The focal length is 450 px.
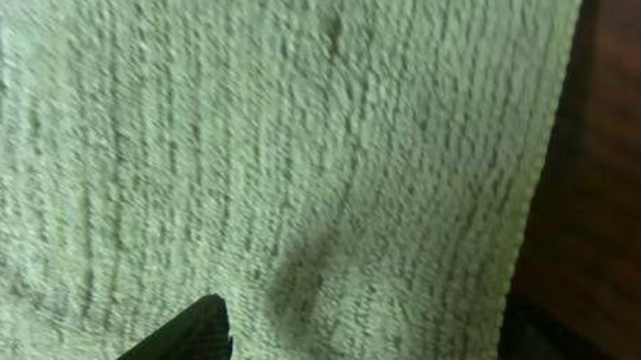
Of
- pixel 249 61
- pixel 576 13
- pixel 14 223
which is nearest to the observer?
pixel 576 13

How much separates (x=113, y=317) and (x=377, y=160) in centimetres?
9.0

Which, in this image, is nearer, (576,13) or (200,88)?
(576,13)

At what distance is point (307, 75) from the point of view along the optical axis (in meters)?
0.10

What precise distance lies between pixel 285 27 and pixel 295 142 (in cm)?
2.6

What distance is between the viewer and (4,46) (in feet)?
0.41

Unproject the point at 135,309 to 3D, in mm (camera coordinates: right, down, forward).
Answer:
(-51, 36, 131)

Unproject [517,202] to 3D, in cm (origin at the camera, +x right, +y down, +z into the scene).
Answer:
(4.2, 0.5, 9.3)

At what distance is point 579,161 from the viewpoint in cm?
8.8

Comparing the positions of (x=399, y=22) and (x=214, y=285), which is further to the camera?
(x=214, y=285)

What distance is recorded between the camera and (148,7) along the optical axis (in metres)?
0.11

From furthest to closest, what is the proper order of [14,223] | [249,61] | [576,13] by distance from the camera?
1. [14,223]
2. [249,61]
3. [576,13]

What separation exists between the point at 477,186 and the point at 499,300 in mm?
26

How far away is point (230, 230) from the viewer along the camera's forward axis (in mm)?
115

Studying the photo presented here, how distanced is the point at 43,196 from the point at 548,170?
13.0 centimetres

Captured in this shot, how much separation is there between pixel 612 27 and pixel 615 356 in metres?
0.07

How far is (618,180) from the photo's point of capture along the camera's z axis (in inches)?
3.36

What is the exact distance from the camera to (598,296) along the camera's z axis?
9.0cm

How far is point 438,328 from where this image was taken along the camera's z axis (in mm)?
103

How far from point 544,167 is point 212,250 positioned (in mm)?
82

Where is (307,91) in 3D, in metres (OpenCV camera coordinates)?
(-0.003, -0.020, 0.101)

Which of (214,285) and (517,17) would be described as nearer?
(517,17)

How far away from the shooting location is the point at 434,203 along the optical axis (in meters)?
0.10
